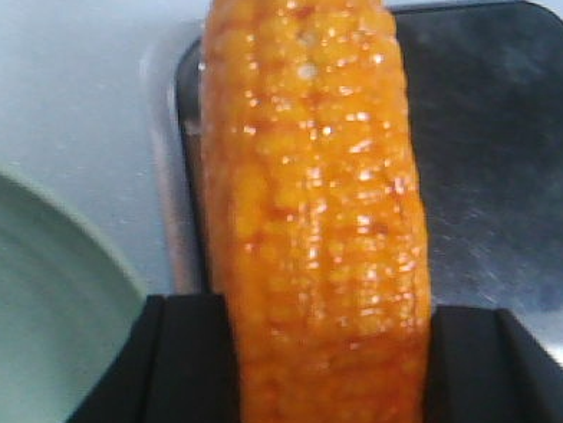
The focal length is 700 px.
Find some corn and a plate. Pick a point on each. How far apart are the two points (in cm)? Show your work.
Corn: at (316, 223), depth ≈ 10.1 cm
Plate: at (6, 307), depth ≈ 19.5 cm
Gap across the image ≈ 9.1 cm
Depth gap = 19.5 − 10.1 = 9.4 cm
Distance = √(gap across the image² + depth gap²) = √(9.1² + 9.4²) = 13.1 cm
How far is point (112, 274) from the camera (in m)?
0.188
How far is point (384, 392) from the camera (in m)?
0.102
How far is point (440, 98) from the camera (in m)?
0.216
